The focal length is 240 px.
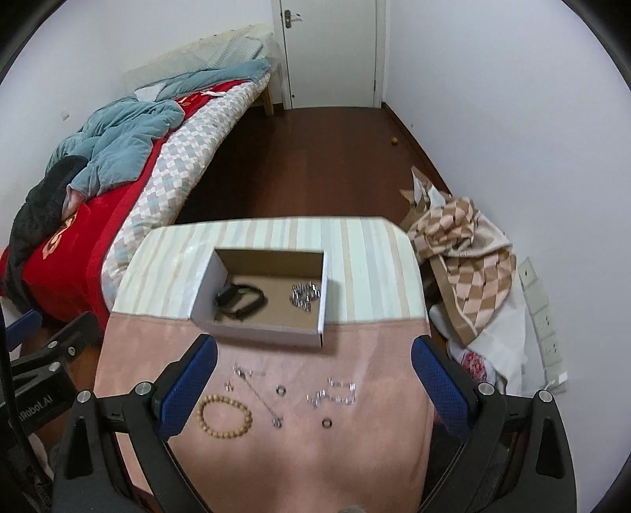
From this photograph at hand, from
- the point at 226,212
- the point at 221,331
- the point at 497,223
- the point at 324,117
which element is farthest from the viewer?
the point at 324,117

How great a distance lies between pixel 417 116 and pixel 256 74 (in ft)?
3.750

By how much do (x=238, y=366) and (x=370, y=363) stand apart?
18.8 centimetres

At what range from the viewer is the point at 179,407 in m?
0.066

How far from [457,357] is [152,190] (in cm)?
101.9

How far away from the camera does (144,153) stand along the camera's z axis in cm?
58.9

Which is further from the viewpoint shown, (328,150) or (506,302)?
(328,150)

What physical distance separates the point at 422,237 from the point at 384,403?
1.718 ft

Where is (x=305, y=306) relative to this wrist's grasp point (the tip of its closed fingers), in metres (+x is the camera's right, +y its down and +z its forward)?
(-0.014, 0.021, 0.238)

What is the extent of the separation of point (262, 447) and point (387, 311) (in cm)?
26.9

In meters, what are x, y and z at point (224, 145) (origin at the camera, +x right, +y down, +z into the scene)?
(-0.686, -0.938, 1.608)

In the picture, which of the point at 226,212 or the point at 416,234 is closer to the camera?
the point at 416,234

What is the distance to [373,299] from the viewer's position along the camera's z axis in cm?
37.0

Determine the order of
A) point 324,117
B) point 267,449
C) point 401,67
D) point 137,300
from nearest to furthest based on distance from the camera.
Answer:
point 267,449 < point 137,300 < point 401,67 < point 324,117

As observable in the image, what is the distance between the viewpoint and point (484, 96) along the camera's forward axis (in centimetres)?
59.0

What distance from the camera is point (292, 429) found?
0.269 meters

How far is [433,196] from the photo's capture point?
0.823m

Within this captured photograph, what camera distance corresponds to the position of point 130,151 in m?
0.555

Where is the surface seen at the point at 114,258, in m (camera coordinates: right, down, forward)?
(-0.453, -0.022, 0.417)

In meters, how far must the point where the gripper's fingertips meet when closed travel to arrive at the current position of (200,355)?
0.063

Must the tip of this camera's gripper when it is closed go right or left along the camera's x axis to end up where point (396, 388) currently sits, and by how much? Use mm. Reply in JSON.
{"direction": "right", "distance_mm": 112}

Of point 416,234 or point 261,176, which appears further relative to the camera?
point 261,176

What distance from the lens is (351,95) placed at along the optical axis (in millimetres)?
1845

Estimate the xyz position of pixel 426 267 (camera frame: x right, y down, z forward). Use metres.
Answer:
(0.362, -0.002, 0.720)

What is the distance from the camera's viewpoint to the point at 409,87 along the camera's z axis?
1.261 meters

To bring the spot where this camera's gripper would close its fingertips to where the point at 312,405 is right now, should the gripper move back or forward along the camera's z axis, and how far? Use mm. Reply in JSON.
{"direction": "forward", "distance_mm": 158}

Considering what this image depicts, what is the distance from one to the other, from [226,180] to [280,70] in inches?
50.51
